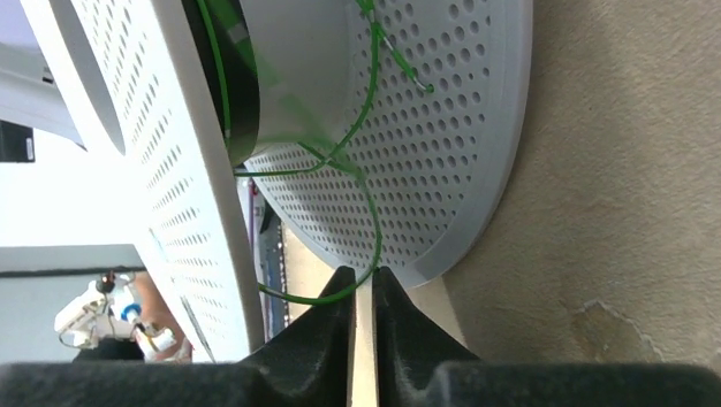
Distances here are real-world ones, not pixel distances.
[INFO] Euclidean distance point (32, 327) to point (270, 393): 3252 mm
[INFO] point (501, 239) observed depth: 119 mm
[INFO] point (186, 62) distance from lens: 79 mm
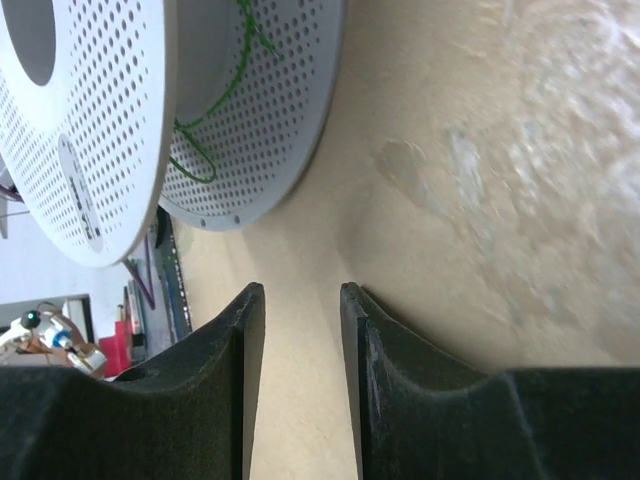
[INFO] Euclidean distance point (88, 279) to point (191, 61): 2838 mm
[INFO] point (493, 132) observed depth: 94 mm
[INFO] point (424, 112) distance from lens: 112 mm
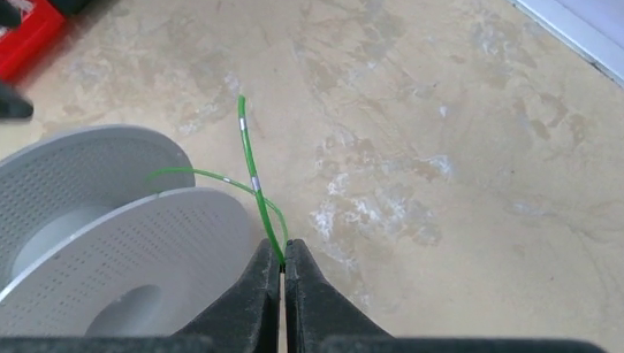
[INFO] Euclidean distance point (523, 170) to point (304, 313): 337 mm
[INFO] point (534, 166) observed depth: 382 mm
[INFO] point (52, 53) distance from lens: 534 mm
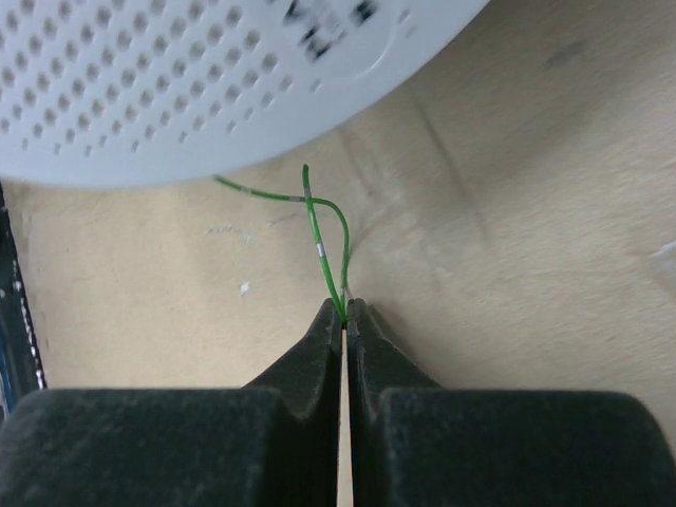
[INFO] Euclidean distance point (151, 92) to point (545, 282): 100 mm
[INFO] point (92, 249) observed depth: 274 mm
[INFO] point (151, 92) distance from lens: 80 mm
